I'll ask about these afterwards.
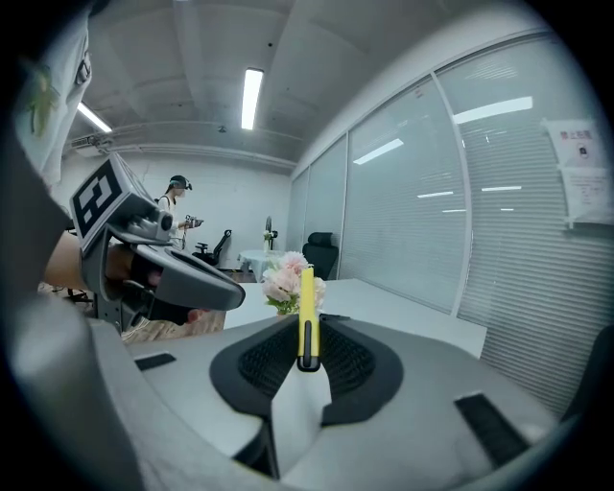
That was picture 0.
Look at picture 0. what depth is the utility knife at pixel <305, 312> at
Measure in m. 0.11m
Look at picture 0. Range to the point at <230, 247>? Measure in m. 3.23m
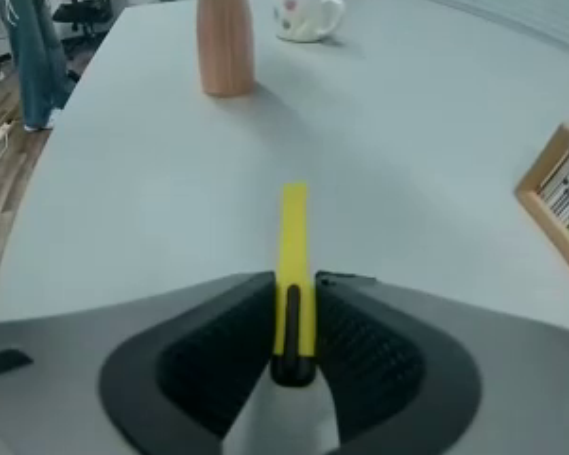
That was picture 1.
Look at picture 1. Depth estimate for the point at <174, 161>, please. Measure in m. 0.19m
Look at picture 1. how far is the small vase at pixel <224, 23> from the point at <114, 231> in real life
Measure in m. 0.19m
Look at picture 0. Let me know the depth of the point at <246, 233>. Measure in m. 3.34m
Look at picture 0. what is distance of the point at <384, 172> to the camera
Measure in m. 1.02m
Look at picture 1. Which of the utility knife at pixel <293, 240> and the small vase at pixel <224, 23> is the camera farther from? the small vase
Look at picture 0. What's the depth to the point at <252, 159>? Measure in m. 2.98m
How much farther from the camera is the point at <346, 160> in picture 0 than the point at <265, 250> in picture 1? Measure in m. 1.36m
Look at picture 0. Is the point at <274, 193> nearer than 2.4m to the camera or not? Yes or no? no
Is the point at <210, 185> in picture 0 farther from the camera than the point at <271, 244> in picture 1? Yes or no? yes
